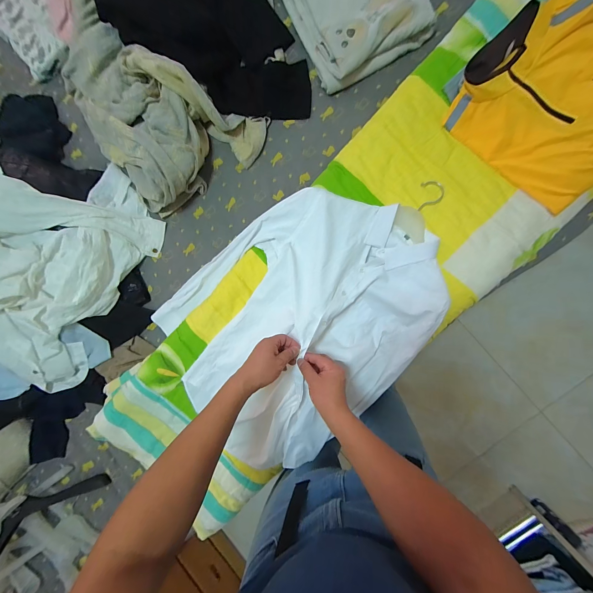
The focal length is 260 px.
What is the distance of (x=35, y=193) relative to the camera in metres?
0.706

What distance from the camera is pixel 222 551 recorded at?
1297mm

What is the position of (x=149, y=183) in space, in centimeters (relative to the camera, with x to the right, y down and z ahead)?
(-38.5, -29.7, 68.1)

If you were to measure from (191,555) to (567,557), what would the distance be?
61.18 inches

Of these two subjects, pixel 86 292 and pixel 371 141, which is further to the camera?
pixel 86 292

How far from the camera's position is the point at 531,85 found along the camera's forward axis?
57.1cm

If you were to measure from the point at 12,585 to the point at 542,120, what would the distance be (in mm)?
1968

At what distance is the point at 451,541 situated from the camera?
0.274 m

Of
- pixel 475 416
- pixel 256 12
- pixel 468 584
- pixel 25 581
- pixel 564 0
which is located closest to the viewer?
pixel 468 584

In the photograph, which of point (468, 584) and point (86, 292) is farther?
point (86, 292)

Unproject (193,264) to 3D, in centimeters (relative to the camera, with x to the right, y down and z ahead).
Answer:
(-31.3, -9.8, 79.1)

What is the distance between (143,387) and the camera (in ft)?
2.264

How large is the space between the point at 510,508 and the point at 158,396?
153.2 cm

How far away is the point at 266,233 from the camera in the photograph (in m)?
0.654

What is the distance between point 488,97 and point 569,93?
16.9 centimetres

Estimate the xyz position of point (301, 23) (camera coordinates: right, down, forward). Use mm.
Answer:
(13, -760, 722)

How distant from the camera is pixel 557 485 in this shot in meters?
1.191

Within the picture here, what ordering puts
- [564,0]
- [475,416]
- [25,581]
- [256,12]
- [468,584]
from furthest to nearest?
[475,416]
[25,581]
[256,12]
[564,0]
[468,584]

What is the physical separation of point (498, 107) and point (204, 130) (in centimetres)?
74.9

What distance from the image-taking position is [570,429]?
1.228 m

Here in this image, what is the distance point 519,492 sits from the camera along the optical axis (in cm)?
120.8

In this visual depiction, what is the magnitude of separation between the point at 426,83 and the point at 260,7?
1.701ft

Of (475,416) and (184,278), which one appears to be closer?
(184,278)
